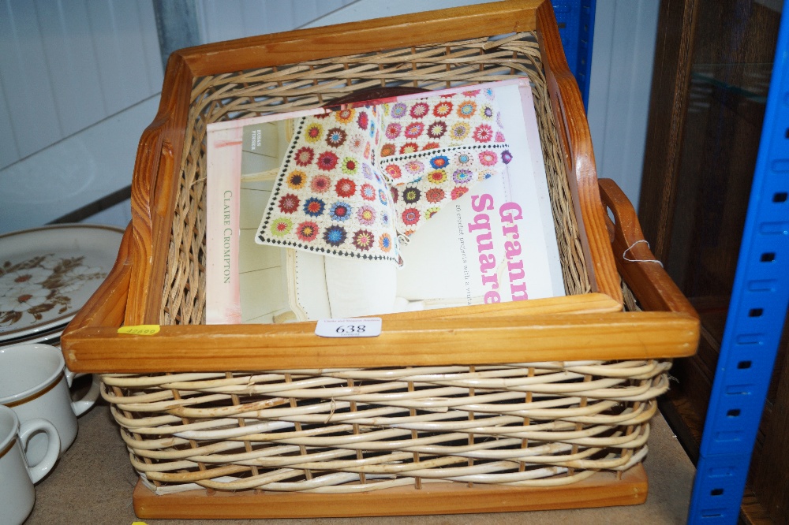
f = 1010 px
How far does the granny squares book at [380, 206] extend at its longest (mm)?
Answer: 240 mm.
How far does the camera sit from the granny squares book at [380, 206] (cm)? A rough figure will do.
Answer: It's 71 cm away.
